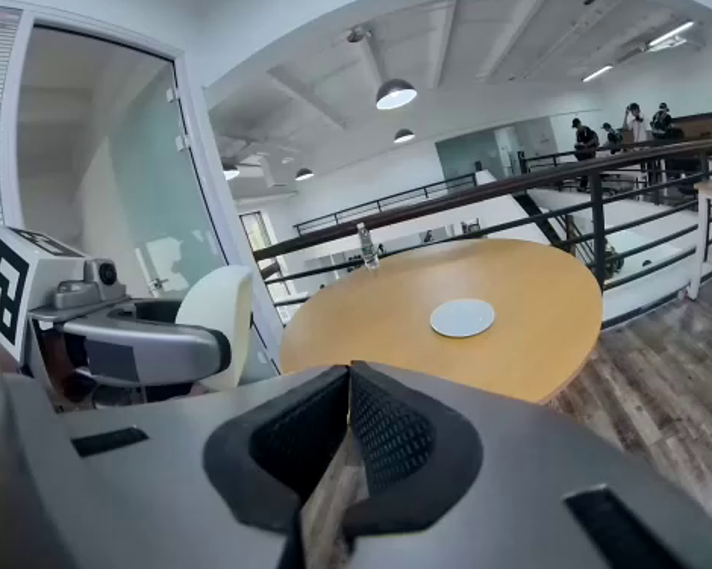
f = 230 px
the depth at the spot at pixel x=178, y=87? Use feet.
2.7

the depth at the spot at pixel x=515, y=247? Use feet.
2.5

the depth at the spot at pixel x=405, y=197? Use feet.
20.0

the depth at the spot at pixel x=271, y=366? Use feet.
4.7

